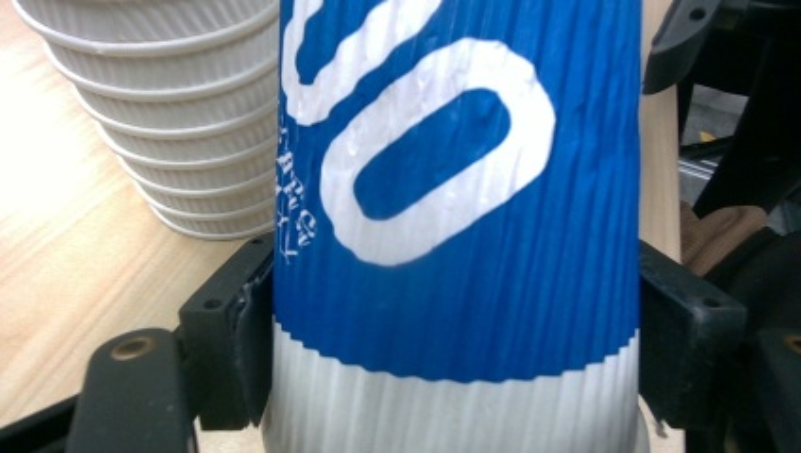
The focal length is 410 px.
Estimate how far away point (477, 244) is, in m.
0.053
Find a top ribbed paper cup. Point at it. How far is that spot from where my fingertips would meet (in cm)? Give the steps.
Where the fingertips would meet: at (435, 253), depth ≈ 11.4 cm
Top ribbed paper cup: at (458, 304), depth ≈ 5.4 cm
Ahead = object depth - fingertip depth = 5.4 - 11.4 = -6.0 cm
Right of the fingertips ≈ -0.2 cm
Down from the fingertips ≈ 0.3 cm
Straight-line distance = √(ahead² + right² + down²) = √((-6.0)² + (-0.2)² + 0.3²) = 6.0 cm
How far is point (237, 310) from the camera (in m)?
0.070
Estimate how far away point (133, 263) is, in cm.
17.3
